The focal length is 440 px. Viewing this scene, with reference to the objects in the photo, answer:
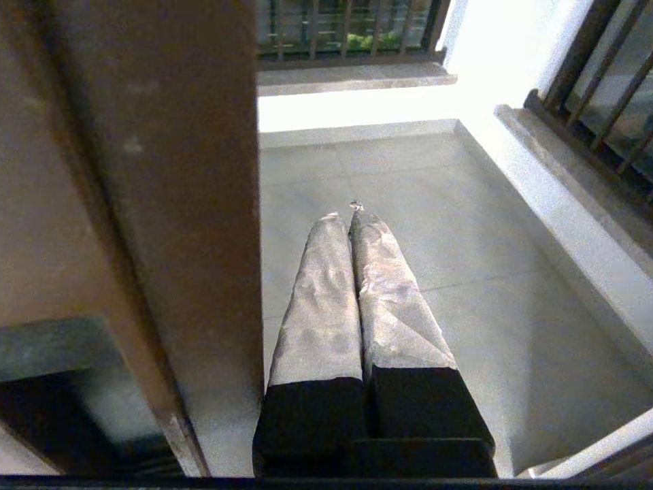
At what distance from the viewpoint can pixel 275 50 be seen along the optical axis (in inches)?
66.41

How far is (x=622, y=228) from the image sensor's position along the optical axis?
1.26 m

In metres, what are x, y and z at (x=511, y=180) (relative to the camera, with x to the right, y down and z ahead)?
(0.702, -0.244, 1.713)

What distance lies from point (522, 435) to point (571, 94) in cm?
115.9

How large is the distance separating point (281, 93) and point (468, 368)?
1.15 m

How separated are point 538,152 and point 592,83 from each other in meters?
0.26

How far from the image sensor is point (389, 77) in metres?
1.75

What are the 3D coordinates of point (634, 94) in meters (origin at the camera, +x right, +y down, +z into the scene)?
(0.913, -0.446, 1.347)

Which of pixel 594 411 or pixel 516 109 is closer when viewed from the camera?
pixel 594 411

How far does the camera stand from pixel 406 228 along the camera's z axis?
1593 mm

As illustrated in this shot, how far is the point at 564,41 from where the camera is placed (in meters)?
1.51

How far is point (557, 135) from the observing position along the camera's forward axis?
1.56 metres

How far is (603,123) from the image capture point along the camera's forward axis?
1.46m

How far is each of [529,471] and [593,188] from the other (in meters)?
0.84

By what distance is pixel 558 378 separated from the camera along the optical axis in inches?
49.45

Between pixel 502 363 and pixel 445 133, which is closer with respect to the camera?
pixel 502 363

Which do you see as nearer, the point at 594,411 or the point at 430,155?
the point at 594,411
